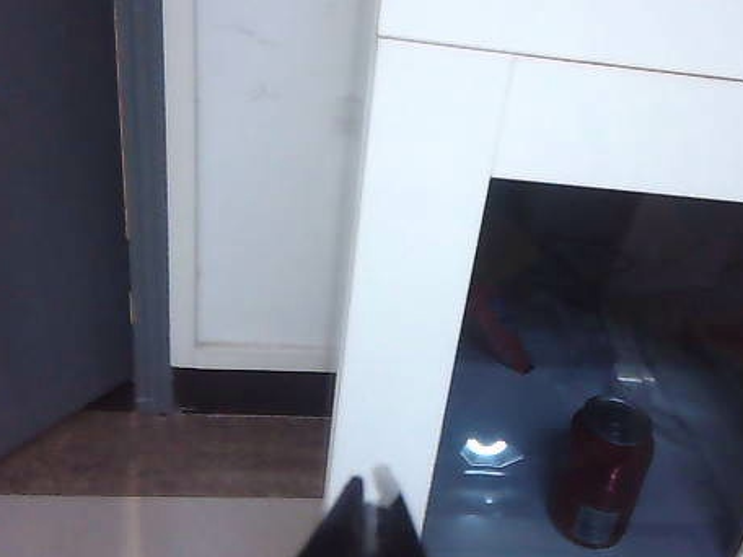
Q: The red can at column 613, row 443 width, in meters? Round it.
A: 0.06
Q: Need to know how long the red can at column 613, row 443 is before moving on. Give it in meters. Round it.
A: 0.12
